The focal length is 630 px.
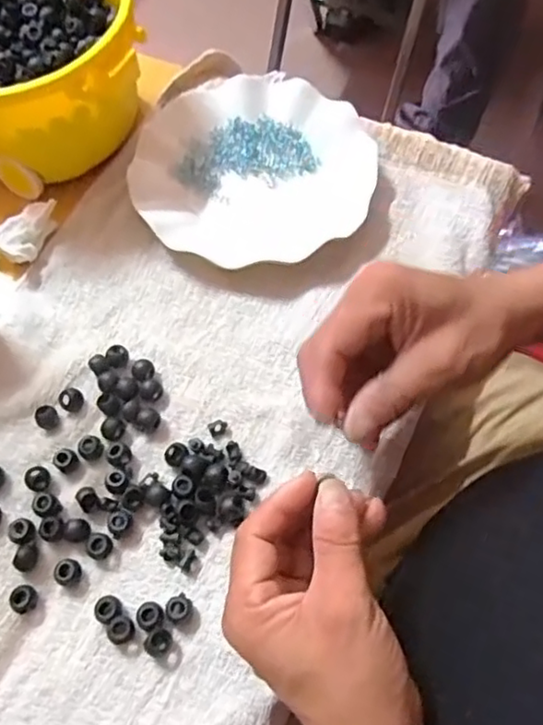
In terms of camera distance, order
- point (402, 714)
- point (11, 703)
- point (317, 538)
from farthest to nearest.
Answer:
point (11, 703) → point (317, 538) → point (402, 714)

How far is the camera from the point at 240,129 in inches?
20.46

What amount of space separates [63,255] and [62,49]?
15.3 cm

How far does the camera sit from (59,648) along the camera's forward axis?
0.345 metres

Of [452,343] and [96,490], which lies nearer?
[452,343]

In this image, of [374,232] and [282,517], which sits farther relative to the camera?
[374,232]

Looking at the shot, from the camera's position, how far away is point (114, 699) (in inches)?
13.07

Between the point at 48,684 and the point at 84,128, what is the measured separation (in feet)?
1.247

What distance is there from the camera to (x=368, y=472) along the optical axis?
394 millimetres

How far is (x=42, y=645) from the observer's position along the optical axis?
1.139ft

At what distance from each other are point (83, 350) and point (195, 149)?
0.195 metres

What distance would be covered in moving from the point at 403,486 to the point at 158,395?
192 millimetres

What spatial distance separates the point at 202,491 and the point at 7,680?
15.1cm

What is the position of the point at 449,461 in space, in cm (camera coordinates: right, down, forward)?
(12.8, 7.4, 46.2)

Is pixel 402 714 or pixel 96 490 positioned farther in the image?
pixel 96 490

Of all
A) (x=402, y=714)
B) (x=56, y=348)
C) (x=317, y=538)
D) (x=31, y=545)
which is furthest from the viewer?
(x=56, y=348)

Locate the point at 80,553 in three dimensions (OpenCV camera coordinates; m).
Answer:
(-0.116, 0.117, 0.372)

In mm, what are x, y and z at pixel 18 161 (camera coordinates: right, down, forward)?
(-193, -150, 481)

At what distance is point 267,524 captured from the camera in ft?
0.992

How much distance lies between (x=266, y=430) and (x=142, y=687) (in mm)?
168

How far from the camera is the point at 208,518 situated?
37.3 centimetres

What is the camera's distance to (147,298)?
0.463 m

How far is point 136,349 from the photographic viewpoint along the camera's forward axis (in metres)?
0.440
